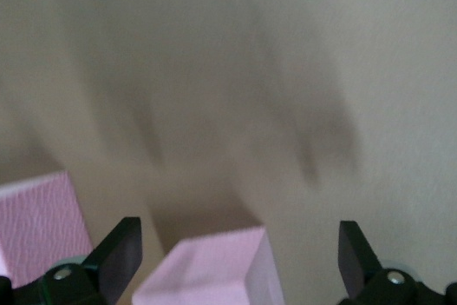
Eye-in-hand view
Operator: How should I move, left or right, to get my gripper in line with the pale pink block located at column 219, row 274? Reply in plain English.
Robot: The lateral correction needed for the pale pink block located at column 219, row 274 is to the left.
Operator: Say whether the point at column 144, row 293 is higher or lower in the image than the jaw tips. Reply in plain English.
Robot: In the image, the point at column 144, row 293 appears lower than the jaw tips.
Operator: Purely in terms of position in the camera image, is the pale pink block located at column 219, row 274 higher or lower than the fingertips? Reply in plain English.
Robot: In the camera image, the pale pink block located at column 219, row 274 appears lower than the fingertips.
